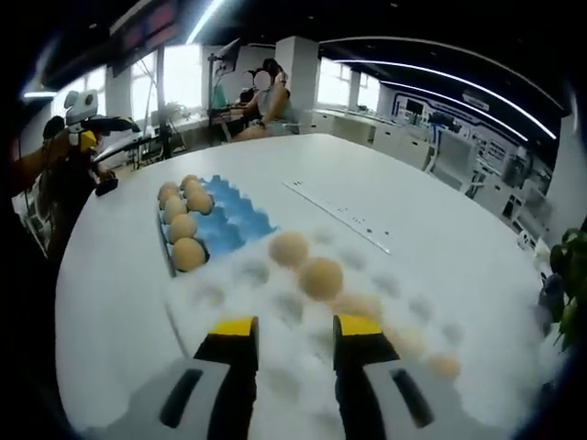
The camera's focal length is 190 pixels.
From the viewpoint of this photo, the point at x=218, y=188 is 352 millimetres away.
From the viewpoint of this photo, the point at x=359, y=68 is 4599 millimetres away.
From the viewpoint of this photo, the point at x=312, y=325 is 152 millimetres away.
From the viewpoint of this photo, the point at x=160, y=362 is 118 millimetres away.
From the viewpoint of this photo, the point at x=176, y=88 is 2689 millimetres away.
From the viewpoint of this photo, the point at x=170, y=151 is 753 millimetres away.
